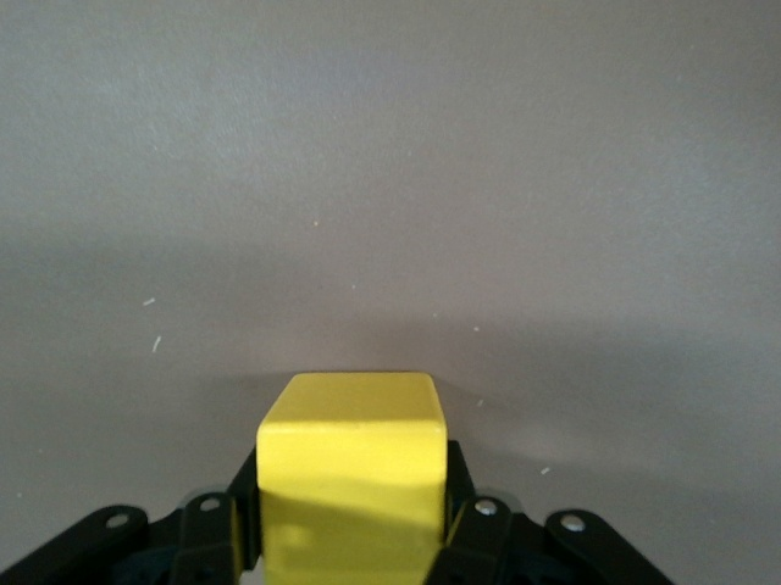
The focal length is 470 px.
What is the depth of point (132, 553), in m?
0.105
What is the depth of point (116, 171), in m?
0.165
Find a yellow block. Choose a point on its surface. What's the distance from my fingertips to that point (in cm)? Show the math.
Where the fingertips would meet: pixel (362, 466), depth ~ 16.4 cm
Yellow block: pixel (354, 444), depth ~ 12.4 cm
Forward = object depth - fingertip depth = 12.4 - 16.4 = -4.0 cm
Right of the fingertips ~ 0.1 cm
Down from the fingertips ~ -2.0 cm
Straight-line distance = sqrt(forward**2 + right**2 + down**2) = sqrt((-4.0)**2 + 0.1**2 + (-2.0)**2) = 4.5 cm
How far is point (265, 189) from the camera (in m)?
0.164
